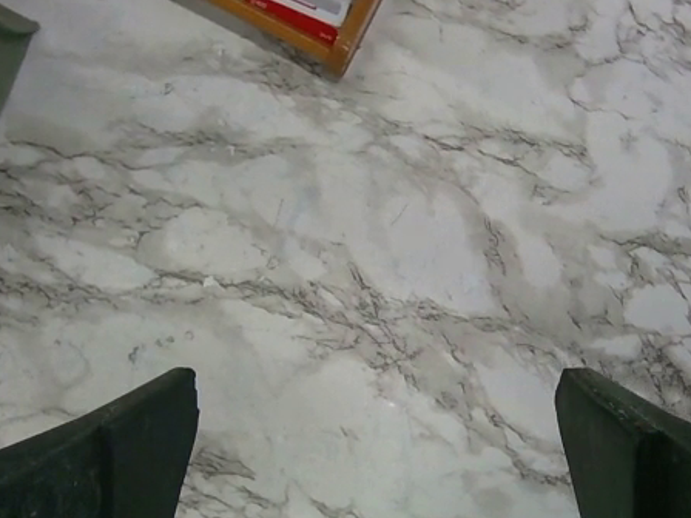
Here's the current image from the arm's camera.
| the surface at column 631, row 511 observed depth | 0.10 metres |
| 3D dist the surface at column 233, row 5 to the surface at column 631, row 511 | 0.40 metres |
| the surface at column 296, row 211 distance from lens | 0.42 metres |
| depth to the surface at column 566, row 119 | 0.45 metres |
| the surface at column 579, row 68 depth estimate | 0.46 metres |
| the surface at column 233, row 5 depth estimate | 0.42 metres |
